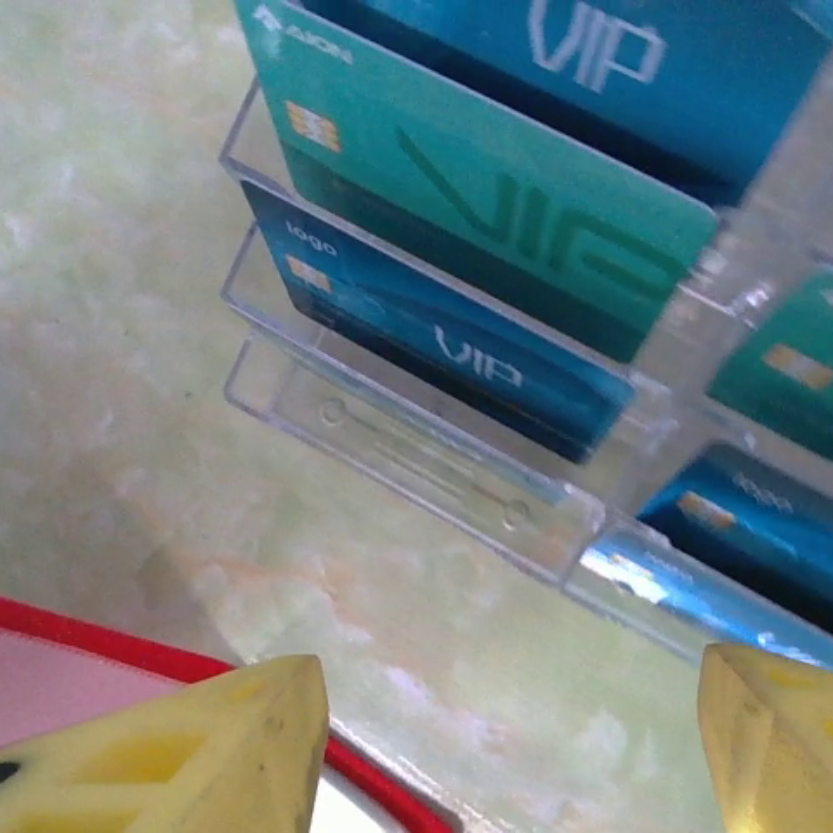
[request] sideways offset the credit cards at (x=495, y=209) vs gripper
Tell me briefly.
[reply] Something like 0.1 inches left.
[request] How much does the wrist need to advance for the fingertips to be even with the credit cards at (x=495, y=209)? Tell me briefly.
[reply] 2.2 inches forward.
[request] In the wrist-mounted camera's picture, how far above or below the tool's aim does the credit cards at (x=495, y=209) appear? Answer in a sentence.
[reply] Moving 2.2 inches up aligns it.
